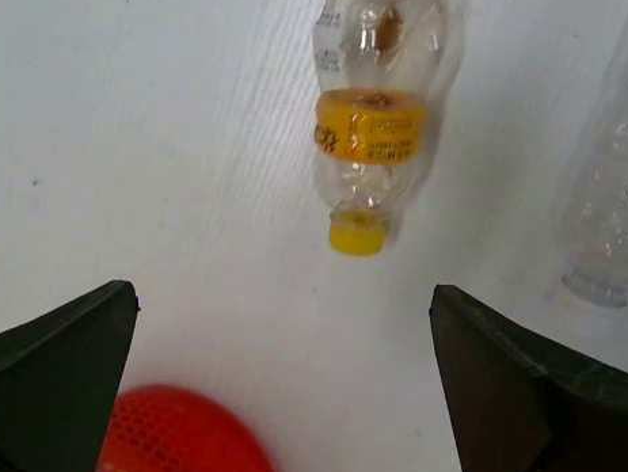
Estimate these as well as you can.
How much larger is the depth of the point at column 34, row 296 than that of the point at column 427, row 276? No need to be exact. -> 4 in
For this photo, is the point at column 95, row 403 or the point at column 300, row 313 closer to the camera? -> The point at column 95, row 403
The point at column 389, row 217 is how far from the camera? No need to be exact. -> 13 in
What depth would a depth sensor at the camera report for the point at column 115, row 0? No need to be exact. -> 13 in
The point at column 376, row 227 is how far from the camera? No need to be exact. -> 12 in
What's the length of the vector from the point at column 427, row 276 to the point at column 34, row 296? No need to be exact. -> 12 in
